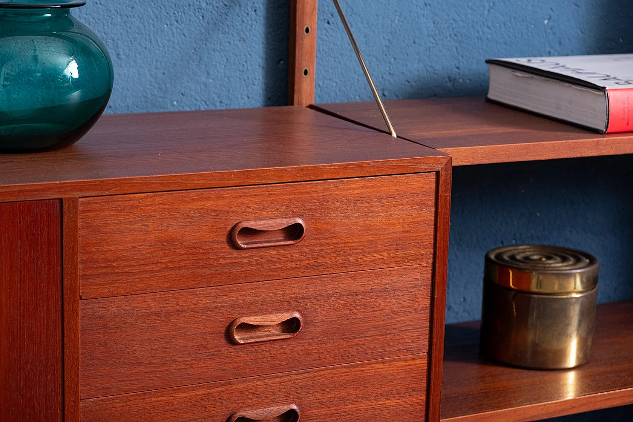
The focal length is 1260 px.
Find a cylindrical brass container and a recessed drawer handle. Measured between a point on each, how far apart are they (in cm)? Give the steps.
Cylindrical brass container: pixel (538, 306), depth ≈ 153.7 cm
Recessed drawer handle: pixel (265, 327), depth ≈ 127.3 cm
Gap in the image plane ≈ 32.3 cm
Depth gap = 153.7 − 127.3 = 26.4 cm
Distance = √(gap in the image plane² + depth gap²) = √(32.3² + 26.4²) = 41.7 cm
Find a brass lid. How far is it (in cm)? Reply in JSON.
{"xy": [542, 268], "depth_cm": 153.7}
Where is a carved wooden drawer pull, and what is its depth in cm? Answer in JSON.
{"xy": [268, 232], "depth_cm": 124.2}
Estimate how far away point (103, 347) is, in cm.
119.5
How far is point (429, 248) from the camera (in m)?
1.310
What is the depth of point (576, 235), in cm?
183.4
